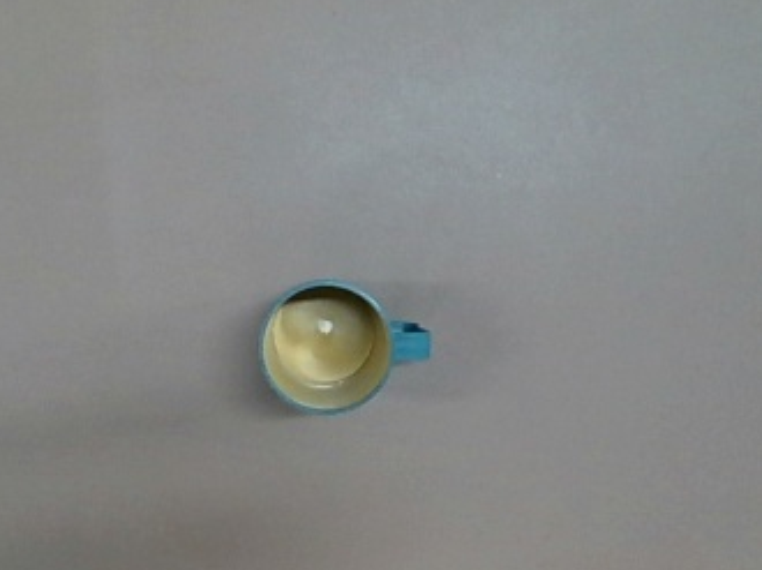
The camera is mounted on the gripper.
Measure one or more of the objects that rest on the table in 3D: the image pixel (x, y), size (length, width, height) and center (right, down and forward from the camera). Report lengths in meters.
1. blue mug: [326, 347], [0.102, 0.092, 0.038], [-0.032, 0.046, 0.618] m

